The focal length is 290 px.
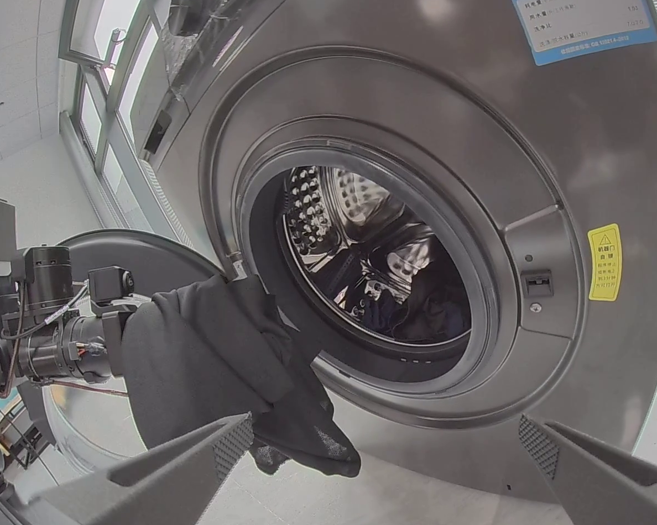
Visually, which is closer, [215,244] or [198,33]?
[198,33]

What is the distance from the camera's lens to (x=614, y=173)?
0.100 m

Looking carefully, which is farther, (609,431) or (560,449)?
(609,431)

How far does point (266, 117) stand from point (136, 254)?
0.874 feet

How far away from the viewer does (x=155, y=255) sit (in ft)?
1.222

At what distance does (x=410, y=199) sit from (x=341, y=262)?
16.39 inches

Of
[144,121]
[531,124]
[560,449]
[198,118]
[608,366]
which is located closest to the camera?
[560,449]

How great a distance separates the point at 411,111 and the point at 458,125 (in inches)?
1.22

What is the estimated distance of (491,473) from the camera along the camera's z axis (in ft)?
1.067

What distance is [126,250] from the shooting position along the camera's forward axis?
35.9cm

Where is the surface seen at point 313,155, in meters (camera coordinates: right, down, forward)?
(-0.014, -0.086, 0.225)

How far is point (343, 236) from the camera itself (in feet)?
2.209

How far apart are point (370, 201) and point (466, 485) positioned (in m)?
0.590

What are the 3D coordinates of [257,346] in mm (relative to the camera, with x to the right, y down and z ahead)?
(-54, 62, 211)

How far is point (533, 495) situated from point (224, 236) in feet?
2.071

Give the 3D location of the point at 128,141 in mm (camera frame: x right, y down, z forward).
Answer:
(-1695, -1003, 2102)

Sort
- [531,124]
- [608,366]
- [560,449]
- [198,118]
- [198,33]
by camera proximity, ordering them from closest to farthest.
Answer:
[560,449] → [531,124] → [608,366] → [198,33] → [198,118]

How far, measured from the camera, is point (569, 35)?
0.274ft

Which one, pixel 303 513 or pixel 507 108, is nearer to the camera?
pixel 507 108

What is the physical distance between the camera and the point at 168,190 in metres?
0.427

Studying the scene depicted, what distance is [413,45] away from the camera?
5.30 inches

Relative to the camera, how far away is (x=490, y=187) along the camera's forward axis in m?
0.157

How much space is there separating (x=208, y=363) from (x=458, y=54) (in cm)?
25.1
